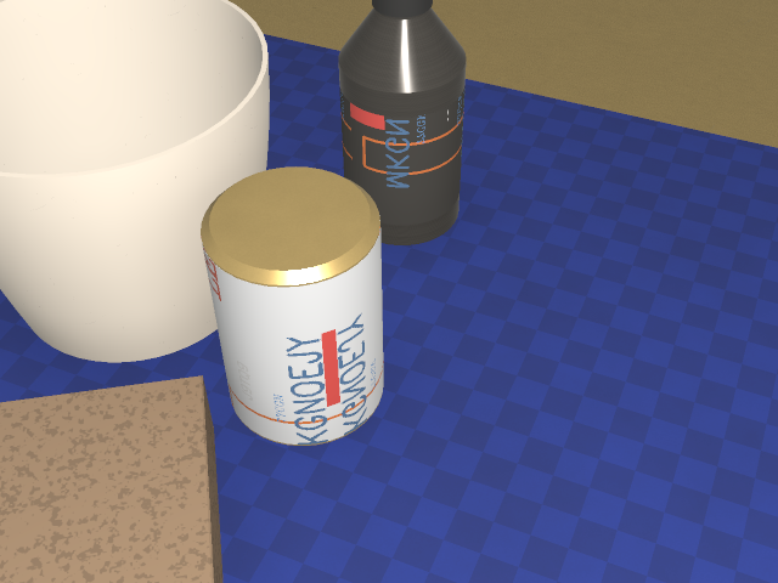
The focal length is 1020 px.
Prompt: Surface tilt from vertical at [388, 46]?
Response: 35 degrees

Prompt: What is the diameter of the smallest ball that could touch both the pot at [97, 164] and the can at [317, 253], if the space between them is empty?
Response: 0.8 cm

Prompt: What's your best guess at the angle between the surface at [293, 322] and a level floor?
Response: 90 degrees

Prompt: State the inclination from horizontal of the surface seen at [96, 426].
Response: 0 degrees

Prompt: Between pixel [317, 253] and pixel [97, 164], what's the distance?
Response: 22.7 cm

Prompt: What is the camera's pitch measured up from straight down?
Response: 46 degrees

